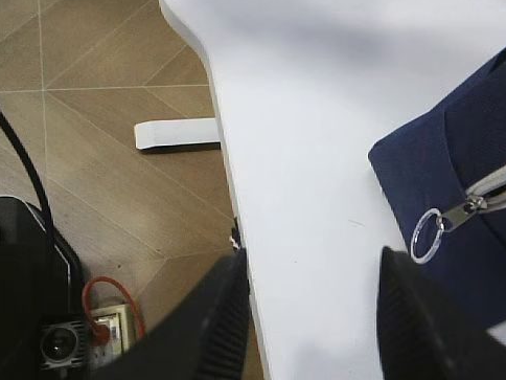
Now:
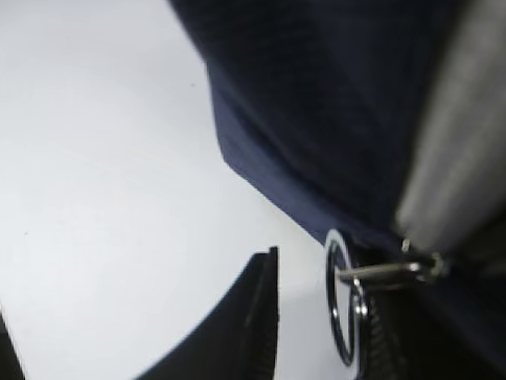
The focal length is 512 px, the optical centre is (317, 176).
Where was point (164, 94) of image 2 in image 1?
[329, 116]
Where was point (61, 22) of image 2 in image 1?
[284, 59]
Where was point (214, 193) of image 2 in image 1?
[343, 174]
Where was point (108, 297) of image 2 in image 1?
[282, 204]
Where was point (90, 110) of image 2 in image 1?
[290, 110]
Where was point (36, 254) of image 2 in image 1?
[252, 171]
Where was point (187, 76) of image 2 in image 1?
[342, 111]
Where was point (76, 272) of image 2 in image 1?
[270, 187]
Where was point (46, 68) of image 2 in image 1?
[272, 80]
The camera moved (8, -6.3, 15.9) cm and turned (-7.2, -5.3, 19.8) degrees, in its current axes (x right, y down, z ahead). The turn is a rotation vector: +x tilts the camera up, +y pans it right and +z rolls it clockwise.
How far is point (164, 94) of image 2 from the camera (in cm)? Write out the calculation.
Match in image 1: (329, 116)
Lens distortion: small
With the camera's turn undone = (329, 116) rotated by (7.2, 5.3, -19.8) degrees = (344, 41)
Disparity in x = 344 - 164 = 180 px
Pixels from centre = 344 - 317 = 27 px
Depth = (focal length · move right - pixels from centre · move ahead) / disparity = (512 · 8 - 27 · 15.9) / 180 = (4096 - 429.3) / 180 = 3666.7 / 180 = 20.4 cm
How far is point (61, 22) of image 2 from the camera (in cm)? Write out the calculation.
Match in image 1: (284, 59)
Lens distortion: small
With the camera's turn undone = (284, 59) rotated by (7.2, 5.3, -19.8) degrees = (280, 2)
Disparity in x = 280 - 61 = 219 px
Pixels from centre = 280 - 317 = -37 px
Depth = (focal length · move right - pixels from centre · move ahead) / disparity = (512 · 8 - (-37) · 15.9) / 219 = (4096 - (-588.3)) / 219 = 4684.3 / 219 = 21.4 cm
